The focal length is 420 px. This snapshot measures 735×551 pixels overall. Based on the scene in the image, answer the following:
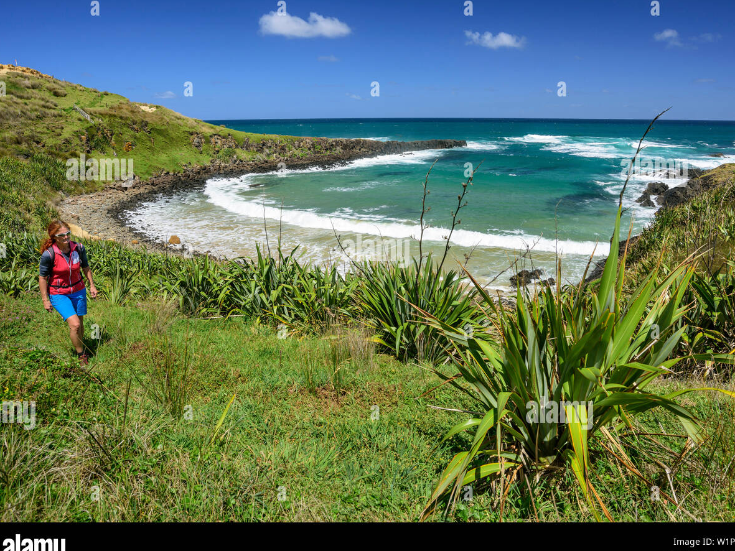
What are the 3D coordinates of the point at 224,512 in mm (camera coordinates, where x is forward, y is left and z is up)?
(2303, 772, -1288)

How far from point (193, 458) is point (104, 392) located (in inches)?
47.4

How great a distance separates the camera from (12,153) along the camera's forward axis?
25128 mm

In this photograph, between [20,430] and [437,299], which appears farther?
[437,299]

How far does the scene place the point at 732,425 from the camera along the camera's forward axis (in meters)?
2.46

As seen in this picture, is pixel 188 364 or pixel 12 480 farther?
pixel 188 364

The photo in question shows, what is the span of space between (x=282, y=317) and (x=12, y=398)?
3.86m

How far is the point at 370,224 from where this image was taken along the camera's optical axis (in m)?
20.2

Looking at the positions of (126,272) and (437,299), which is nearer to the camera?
(437,299)

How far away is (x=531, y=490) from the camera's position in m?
2.37

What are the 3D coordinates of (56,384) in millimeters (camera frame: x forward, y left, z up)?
(3233, 2341, -823)

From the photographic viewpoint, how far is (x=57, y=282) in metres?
4.96

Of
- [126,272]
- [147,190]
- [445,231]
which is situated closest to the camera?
[126,272]

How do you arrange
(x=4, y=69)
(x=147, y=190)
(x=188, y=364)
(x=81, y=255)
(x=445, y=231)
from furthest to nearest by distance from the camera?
(x=4, y=69) → (x=147, y=190) → (x=445, y=231) → (x=81, y=255) → (x=188, y=364)

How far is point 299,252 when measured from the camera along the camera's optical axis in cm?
1606

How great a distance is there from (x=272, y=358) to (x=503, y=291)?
7.68 metres

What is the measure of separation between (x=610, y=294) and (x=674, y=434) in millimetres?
1106

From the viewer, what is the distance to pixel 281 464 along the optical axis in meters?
2.74

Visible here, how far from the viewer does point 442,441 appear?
2.89m

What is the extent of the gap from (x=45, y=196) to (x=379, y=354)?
23510 millimetres

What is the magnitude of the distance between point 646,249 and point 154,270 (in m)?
12.0

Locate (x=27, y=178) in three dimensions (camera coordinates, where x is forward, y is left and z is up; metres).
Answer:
(21.48, 16.90, 4.81)

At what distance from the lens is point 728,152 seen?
180ft
